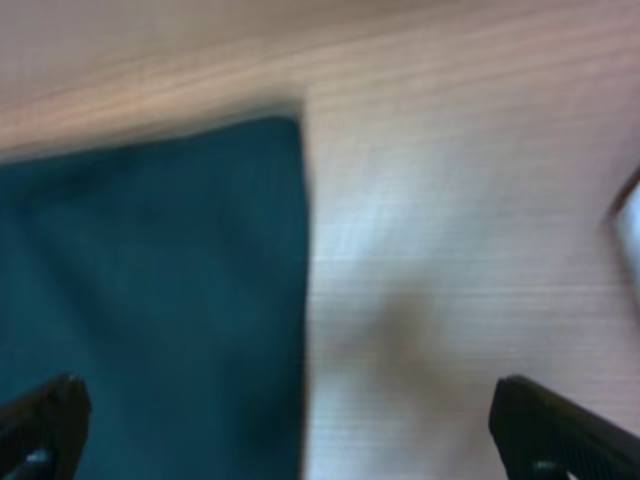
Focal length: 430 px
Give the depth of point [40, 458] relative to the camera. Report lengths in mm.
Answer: I'd estimate 76mm.
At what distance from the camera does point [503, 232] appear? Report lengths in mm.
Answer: 221mm.
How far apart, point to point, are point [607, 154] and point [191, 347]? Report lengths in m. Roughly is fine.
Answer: About 0.24m, straight-line.
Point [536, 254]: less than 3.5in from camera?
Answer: no
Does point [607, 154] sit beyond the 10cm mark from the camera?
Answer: yes
